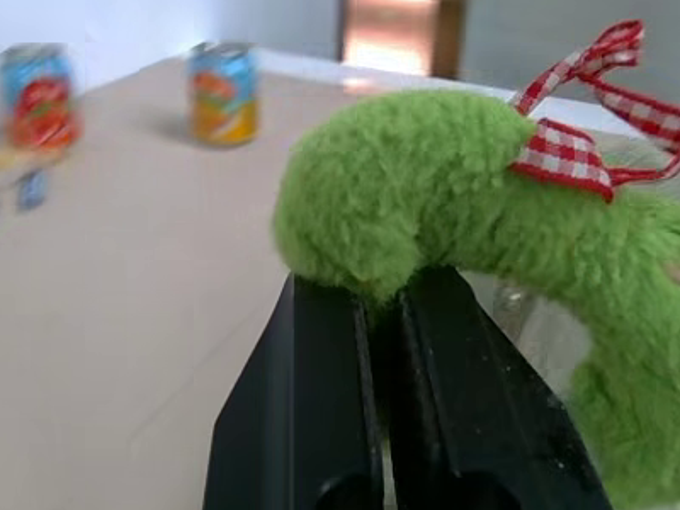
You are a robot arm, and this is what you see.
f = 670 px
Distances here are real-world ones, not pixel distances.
* **point-to-point distance the spot at (631,235)–the spot at (62,128):** 593 mm
* **estimated depth of the spot at (352,116):** 80 mm
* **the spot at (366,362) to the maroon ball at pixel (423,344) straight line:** no maroon ball in view
* **the red checked bow at pixel (565,158) z distance from camera:** 84 mm
